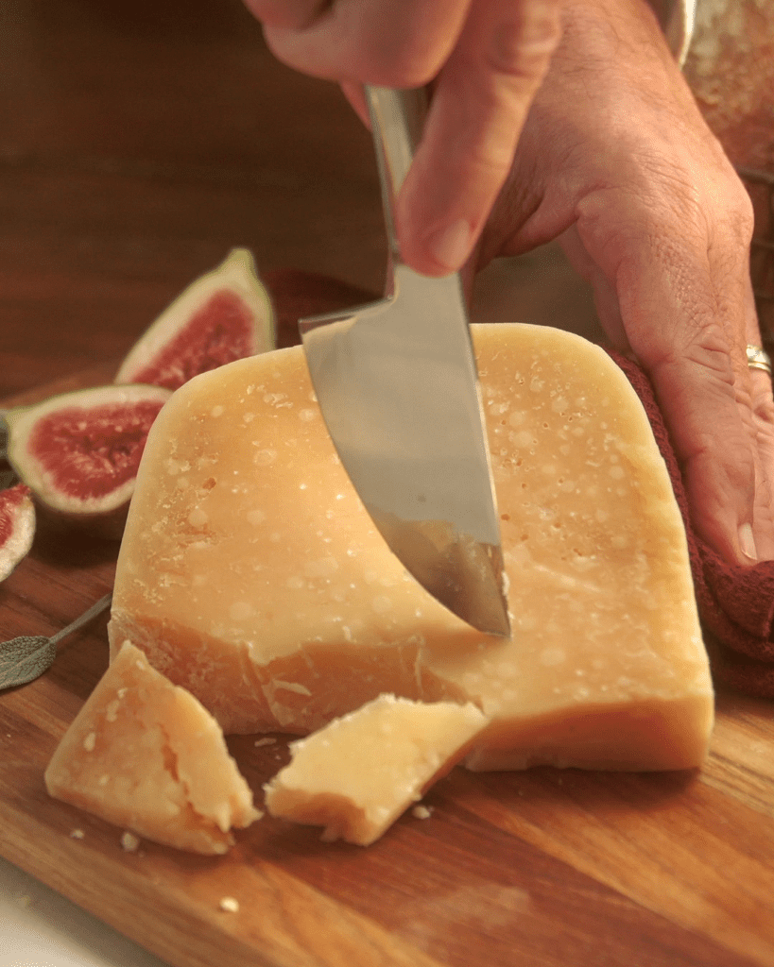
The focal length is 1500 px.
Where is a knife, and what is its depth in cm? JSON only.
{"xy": [415, 408], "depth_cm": 39.0}
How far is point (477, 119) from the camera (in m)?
0.327
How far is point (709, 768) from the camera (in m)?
0.408
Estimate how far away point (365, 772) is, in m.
0.374
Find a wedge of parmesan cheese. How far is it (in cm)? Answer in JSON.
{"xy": [352, 609], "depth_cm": 41.0}
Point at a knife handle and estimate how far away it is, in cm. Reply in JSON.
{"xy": [395, 144], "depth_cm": 35.1}
